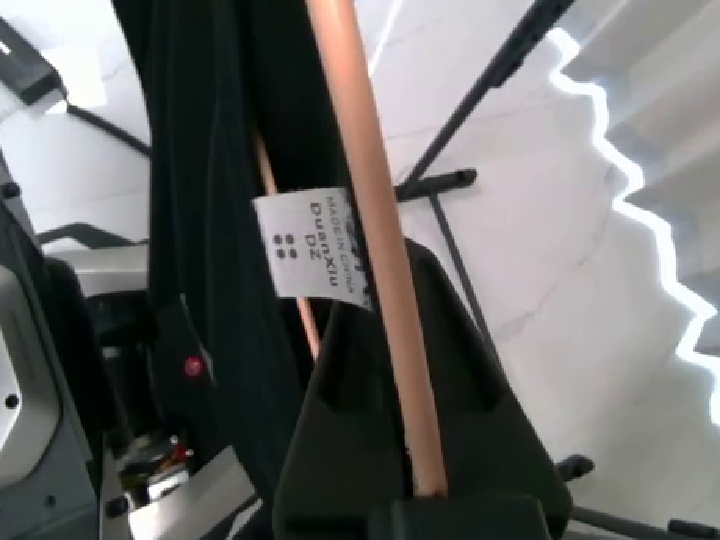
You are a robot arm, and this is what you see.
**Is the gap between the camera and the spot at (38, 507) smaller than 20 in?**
yes

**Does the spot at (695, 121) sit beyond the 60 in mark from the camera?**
no

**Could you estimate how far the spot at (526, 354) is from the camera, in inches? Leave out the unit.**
47.9

